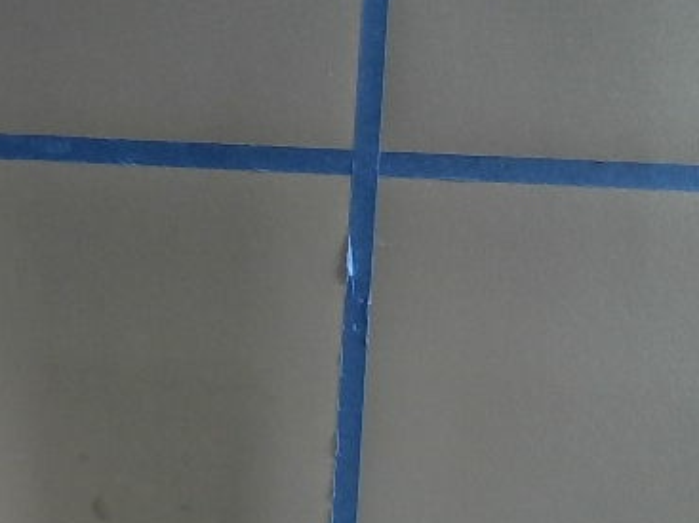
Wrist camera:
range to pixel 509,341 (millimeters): 344
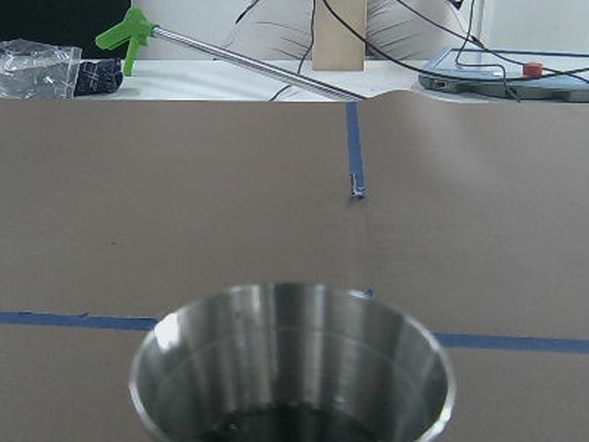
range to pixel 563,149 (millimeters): 549
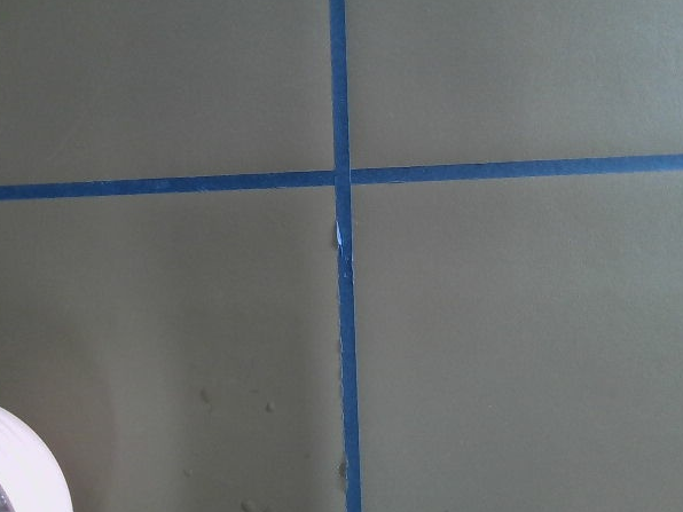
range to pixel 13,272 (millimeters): 365
